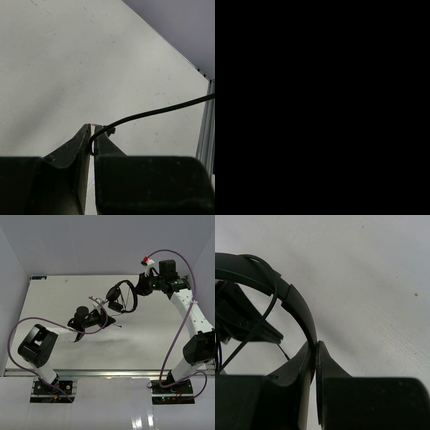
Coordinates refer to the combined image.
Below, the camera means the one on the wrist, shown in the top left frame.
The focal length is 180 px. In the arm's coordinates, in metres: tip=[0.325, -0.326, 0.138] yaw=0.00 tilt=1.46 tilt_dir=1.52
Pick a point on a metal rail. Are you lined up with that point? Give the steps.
Metal rail: pixel (208, 121)
Spot straight below the gripper: (57, 162)
Gap right in the image ≈ 0.384 m
Gap up in the image ≈ 0.158 m
Image right, in the arm's axes = (cos(yaw), sin(yaw)) = (cos(0.00), sin(0.00)) = (1.000, 0.000)
Image up, in the arm's axes = (-sin(yaw), cos(yaw)) = (0.000, 1.000)
Move = gap right · image right + gap up · image up = 0.384 · (1.000, 0.000) + 0.158 · (0.000, 1.000) = (0.384, 0.158) m
New position = tip + move = (0.325, -0.326) + (0.384, 0.158) = (0.709, -0.168) m
Length of the move = √(0.384² + 0.158²) = 0.415 m
Lined up (within 0.02 m)? 0.415 ≥ 0.02, so no
